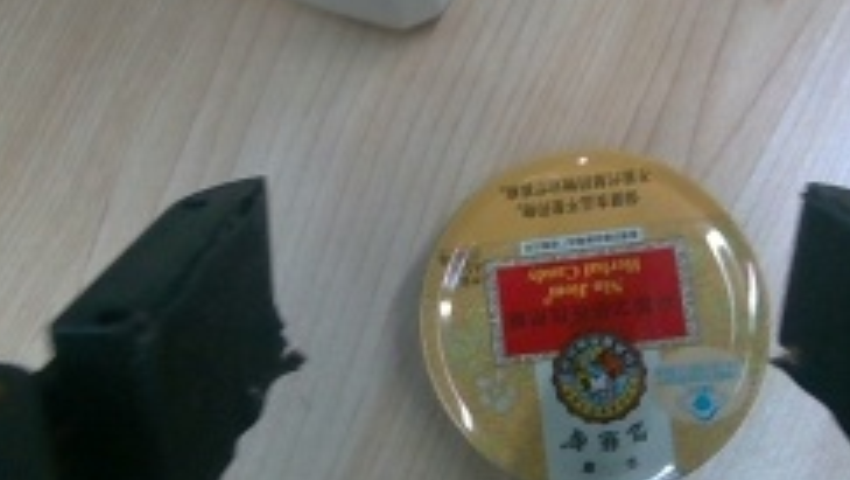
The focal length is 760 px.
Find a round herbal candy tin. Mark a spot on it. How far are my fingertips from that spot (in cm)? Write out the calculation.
Where the fingertips would meet: at (529, 220), depth ≈ 11.2 cm
Round herbal candy tin: at (592, 299), depth ≈ 15.2 cm
Ahead = object depth − fingertip depth = 15.2 − 11.2 = 4.0 cm
Right of the fingertips ≈ 1.6 cm
Down from the fingertips ≈ 1.6 cm
Distance = √(ahead² + right² + down²) = √(4.0² + 1.6² + 1.6²) = 4.6 cm
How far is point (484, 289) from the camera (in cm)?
15.5
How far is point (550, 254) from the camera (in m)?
0.155
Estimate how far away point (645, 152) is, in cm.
17.9
